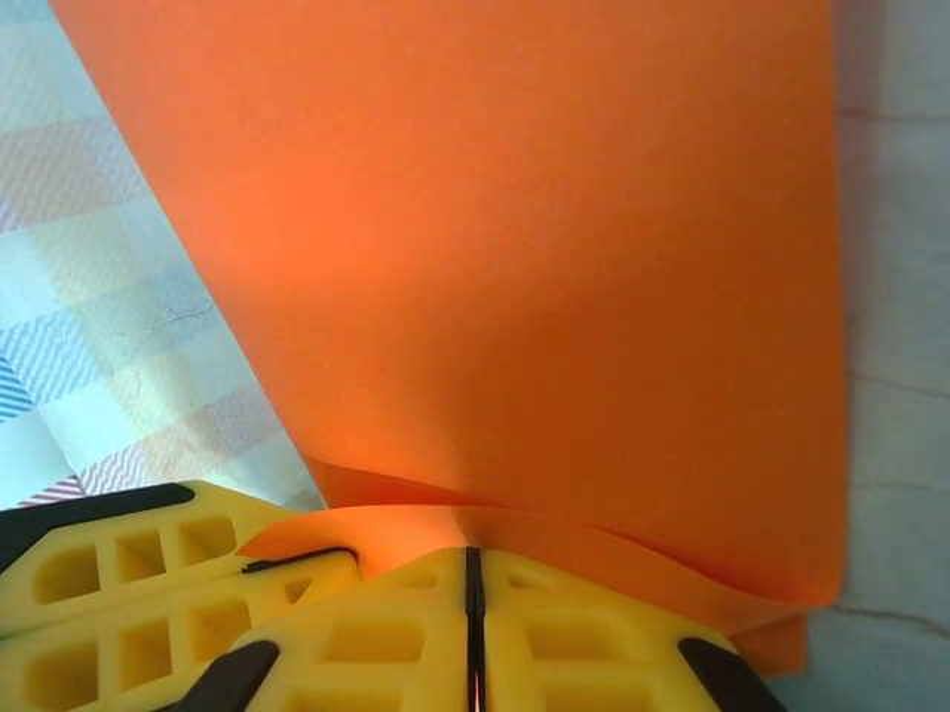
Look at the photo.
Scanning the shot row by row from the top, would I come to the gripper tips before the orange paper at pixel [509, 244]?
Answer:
No.
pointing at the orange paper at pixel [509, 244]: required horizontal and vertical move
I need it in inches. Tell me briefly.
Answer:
About 0.1 inches to the right and 2.2 inches up.
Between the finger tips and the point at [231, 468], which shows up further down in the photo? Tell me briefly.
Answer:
In the photo, the finger tips appear further down.
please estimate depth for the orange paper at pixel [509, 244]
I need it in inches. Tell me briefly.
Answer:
Maybe 2.3 inches.
